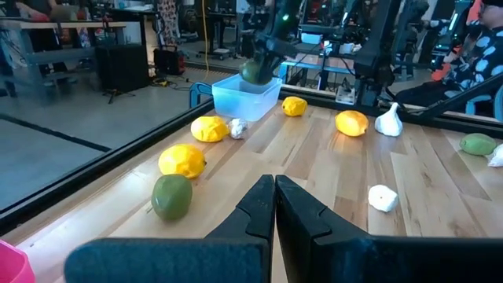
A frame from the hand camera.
> The pink basket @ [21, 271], left or right of the fingertips, and how much? Reply in plain English.
Probably 0.158 metres to the left.
> What is the distance that the fingertips are from the green lime @ [171, 193]? Reply in plain English.
The gap is 0.208 metres.
> How far to go forward till I'm level with the pink basket? Reply in plain English.
0.027 metres ahead.
